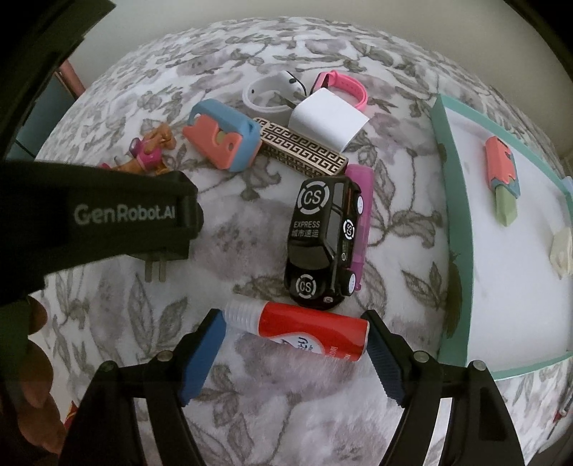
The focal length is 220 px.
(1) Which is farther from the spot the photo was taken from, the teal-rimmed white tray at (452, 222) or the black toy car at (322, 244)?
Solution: teal-rimmed white tray
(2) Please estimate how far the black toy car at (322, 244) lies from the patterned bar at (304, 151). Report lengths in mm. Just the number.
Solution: 70
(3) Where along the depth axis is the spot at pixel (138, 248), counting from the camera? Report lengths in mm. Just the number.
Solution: 73
